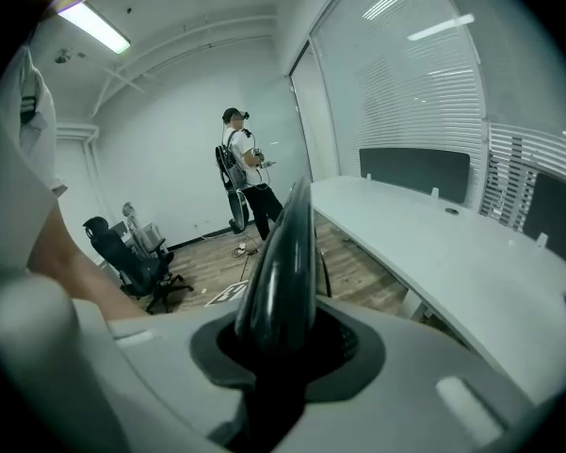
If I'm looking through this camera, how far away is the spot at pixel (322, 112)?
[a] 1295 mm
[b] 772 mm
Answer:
a
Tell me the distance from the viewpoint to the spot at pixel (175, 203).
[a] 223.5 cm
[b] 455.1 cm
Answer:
a
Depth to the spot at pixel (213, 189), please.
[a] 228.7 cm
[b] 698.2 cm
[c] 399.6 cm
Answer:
a
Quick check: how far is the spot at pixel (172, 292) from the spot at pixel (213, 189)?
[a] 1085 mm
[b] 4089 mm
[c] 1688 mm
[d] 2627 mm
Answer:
c
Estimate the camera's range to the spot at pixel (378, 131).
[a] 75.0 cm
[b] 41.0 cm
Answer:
a
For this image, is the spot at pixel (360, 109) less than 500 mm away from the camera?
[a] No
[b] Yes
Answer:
a
